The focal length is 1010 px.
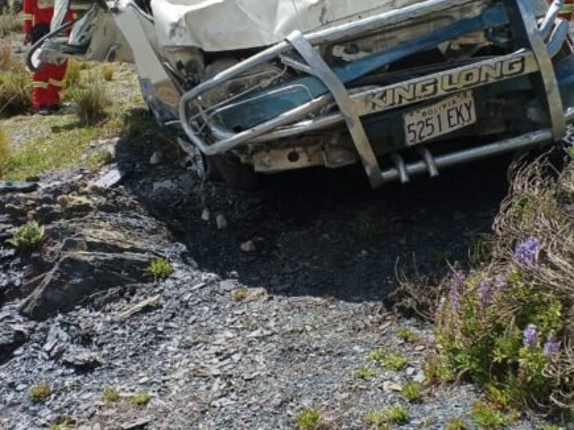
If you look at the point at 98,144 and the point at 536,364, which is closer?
the point at 536,364

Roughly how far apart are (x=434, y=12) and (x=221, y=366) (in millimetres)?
2027

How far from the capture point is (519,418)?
364 centimetres

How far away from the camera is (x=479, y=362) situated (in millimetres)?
3896

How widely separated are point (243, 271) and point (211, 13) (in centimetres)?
134

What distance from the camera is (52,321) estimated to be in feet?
16.1

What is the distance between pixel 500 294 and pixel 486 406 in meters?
0.47

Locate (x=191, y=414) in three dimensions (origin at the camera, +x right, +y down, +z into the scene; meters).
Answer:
(-0.38, 0.80, 4.03)

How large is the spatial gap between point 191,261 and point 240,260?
0.85 feet

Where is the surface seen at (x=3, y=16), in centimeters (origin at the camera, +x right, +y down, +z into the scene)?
(-724, -507, 2560)

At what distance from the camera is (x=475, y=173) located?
5785 mm

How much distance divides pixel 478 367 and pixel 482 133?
5.80ft

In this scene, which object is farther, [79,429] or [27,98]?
[27,98]

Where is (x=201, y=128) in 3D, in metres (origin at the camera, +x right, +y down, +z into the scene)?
(-0.45, -0.46, 5.30)

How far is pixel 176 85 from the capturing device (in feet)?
18.3

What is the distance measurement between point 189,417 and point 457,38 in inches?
92.3

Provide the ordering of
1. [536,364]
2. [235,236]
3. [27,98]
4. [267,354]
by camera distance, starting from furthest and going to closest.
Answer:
1. [27,98]
2. [235,236]
3. [267,354]
4. [536,364]

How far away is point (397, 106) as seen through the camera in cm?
487

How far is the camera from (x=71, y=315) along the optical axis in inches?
194

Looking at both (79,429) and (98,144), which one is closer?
(79,429)

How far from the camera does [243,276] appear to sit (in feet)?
17.1

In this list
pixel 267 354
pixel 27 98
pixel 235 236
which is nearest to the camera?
pixel 267 354

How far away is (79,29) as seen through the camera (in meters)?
6.97
